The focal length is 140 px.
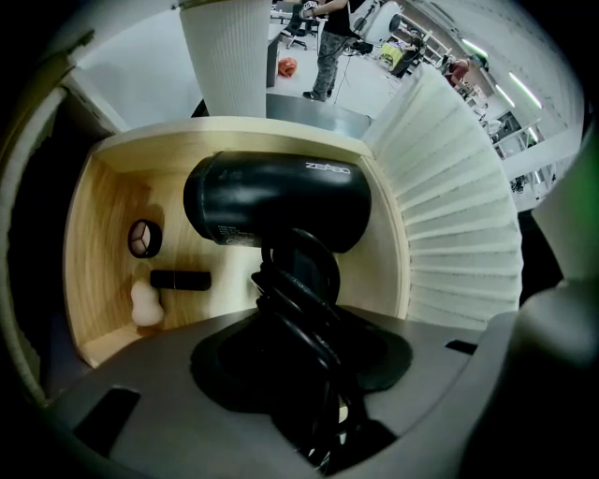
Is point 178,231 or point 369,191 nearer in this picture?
point 369,191

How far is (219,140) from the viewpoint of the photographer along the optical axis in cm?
8.8

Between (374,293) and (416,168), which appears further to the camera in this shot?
(374,293)

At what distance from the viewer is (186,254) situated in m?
0.15

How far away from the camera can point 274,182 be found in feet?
0.26

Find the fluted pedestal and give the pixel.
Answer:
(230, 56)

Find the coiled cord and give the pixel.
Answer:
(294, 308)

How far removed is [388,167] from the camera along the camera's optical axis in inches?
3.58

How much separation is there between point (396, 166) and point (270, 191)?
0.302 ft

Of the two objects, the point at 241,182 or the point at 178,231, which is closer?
the point at 241,182

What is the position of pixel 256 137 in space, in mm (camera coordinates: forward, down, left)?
(88, -75, 31)

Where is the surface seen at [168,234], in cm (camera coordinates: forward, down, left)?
(14.4, -0.7, 16.8)

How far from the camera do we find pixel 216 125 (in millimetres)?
78

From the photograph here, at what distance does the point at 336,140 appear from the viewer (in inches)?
3.68

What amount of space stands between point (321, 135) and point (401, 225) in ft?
0.30

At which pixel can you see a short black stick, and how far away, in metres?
[181,278], 0.129 metres

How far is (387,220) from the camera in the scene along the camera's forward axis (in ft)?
0.32

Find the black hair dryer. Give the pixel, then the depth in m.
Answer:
[276,202], 0.082 m

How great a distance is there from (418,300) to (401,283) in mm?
19

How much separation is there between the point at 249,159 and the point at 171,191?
0.500 feet

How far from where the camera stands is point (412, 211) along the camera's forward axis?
8.5 cm

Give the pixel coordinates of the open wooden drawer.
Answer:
(102, 244)
